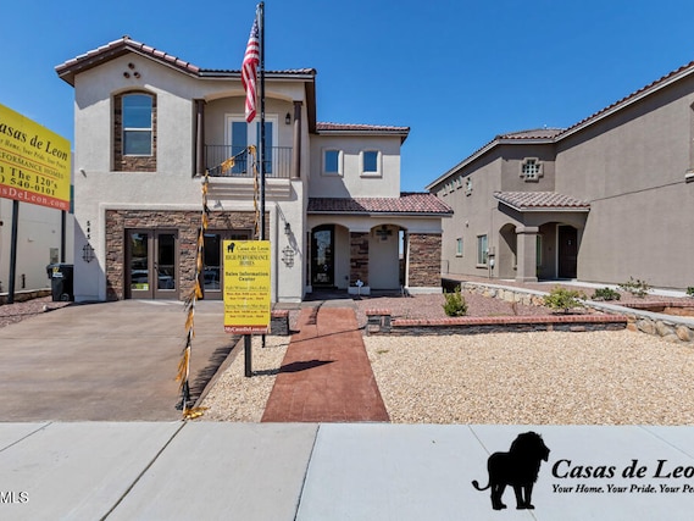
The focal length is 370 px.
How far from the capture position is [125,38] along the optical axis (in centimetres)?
1197

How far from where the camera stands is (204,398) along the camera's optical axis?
4.81 m

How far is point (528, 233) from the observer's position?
1742cm

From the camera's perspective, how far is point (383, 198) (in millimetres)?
16270

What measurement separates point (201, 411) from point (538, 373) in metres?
4.81

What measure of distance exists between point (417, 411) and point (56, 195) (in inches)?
570

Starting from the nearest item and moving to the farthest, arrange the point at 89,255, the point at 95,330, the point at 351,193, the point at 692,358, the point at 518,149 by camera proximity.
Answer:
the point at 692,358 → the point at 95,330 → the point at 89,255 → the point at 351,193 → the point at 518,149

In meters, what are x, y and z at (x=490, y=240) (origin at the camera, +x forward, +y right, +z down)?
(20.38, 7.77, -1.05)

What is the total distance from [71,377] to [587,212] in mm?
20039

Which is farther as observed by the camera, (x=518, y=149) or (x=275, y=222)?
(x=518, y=149)

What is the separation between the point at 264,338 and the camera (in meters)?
7.11

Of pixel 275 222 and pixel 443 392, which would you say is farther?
pixel 275 222

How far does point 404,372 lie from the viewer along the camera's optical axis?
5764 mm

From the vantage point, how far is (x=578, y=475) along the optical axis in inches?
130

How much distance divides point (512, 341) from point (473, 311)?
10.7 ft

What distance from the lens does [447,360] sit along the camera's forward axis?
629 cm

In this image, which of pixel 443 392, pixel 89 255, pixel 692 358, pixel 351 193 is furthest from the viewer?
pixel 351 193

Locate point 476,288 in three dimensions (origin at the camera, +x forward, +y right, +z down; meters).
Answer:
(15.77, 5.41, 1.18)

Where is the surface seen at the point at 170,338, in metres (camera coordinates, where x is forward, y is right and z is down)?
(7.74, -3.79, 1.67)

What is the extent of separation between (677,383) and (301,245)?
9.74 metres

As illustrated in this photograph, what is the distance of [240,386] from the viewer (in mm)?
5267

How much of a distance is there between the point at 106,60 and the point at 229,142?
463 centimetres
